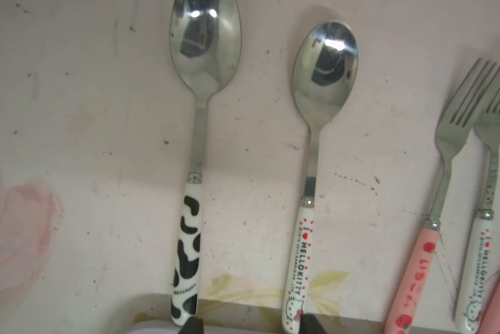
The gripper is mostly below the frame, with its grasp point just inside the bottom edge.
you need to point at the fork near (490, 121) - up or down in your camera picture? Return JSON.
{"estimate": "up"}
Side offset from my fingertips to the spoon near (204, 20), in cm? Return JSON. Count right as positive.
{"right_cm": -2.5}
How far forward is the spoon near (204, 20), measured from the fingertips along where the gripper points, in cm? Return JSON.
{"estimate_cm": 9.1}
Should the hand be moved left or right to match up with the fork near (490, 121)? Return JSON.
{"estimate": "right"}
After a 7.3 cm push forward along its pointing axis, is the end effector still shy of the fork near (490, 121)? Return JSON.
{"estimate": true}
